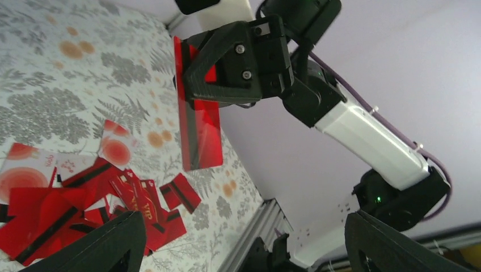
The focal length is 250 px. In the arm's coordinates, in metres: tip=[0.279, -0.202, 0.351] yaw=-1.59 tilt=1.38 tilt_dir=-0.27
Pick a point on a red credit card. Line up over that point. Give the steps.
Red credit card: at (199, 120)
Spot straight below the gripper: below the picture
Offset right in the picture: about -0.009 m
Offset up in the picture: about 0.080 m
Picture right, in the arm's axes = (cos(yaw), sin(yaw)) = (cos(-1.59), sin(-1.59)) = (-0.019, -1.000)
Picture up, in the arm's axes = (-sin(yaw), cos(yaw)) = (1.000, -0.019)
Move = offset right * picture right + offset up * picture up = -0.009 * (-0.019, -1.000) + 0.080 * (1.000, -0.019) = (0.080, 0.007) m
New position = tip + move = (0.279, -0.202) + (0.080, 0.007) = (0.359, -0.195) m
Distance to move = sqrt(0.080^2 + 0.007^2) = 0.080 m
Lined up before the move (within 0.02 m)? 0.080 >= 0.02, so no
